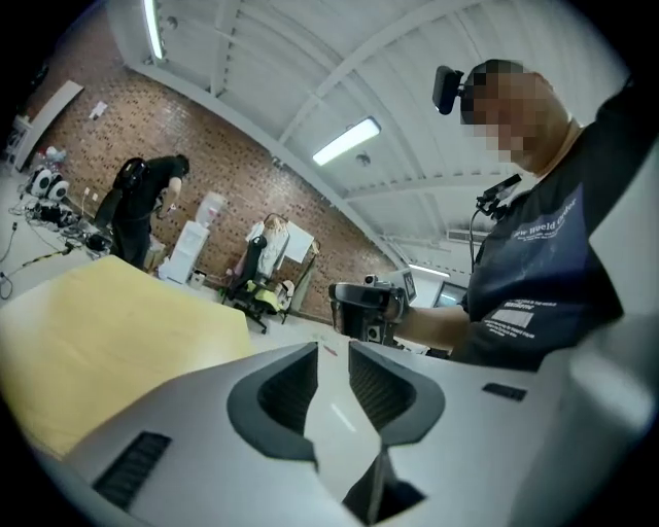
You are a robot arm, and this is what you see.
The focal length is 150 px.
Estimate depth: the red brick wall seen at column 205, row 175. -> around 1.74 metres
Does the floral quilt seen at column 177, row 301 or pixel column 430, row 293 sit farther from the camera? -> no floral quilt visible
